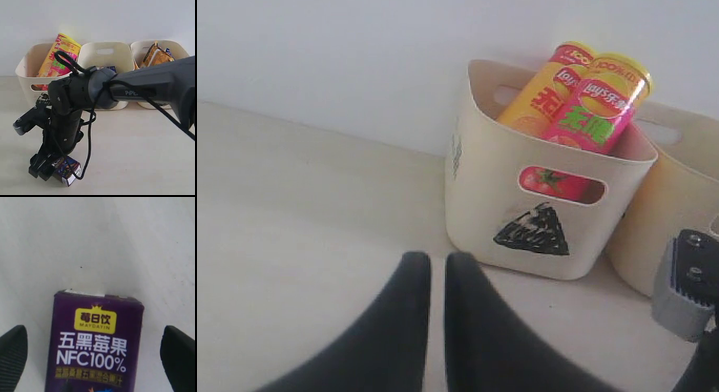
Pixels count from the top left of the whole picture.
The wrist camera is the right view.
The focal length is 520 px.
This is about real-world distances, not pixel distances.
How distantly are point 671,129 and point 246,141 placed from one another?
0.52m

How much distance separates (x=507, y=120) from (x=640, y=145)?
14.6 centimetres

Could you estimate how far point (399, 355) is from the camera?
7.3 cm

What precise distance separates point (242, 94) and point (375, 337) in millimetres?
631

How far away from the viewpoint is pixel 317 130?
0.66 m

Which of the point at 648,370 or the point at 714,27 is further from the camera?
the point at 714,27

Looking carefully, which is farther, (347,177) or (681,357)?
(347,177)

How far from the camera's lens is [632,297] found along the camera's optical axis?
513mm

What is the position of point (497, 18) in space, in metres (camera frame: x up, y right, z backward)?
(0.206, 0.045, -0.594)

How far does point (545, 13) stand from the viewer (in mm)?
594

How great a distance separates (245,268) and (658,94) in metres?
0.52

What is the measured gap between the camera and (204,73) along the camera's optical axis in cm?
62.2

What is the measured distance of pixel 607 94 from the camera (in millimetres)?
508

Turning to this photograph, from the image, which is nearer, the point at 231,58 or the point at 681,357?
the point at 681,357

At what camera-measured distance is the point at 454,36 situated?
0.60m

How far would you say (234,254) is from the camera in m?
0.41

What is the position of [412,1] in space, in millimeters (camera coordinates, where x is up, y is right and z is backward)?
(222, -52, -582)

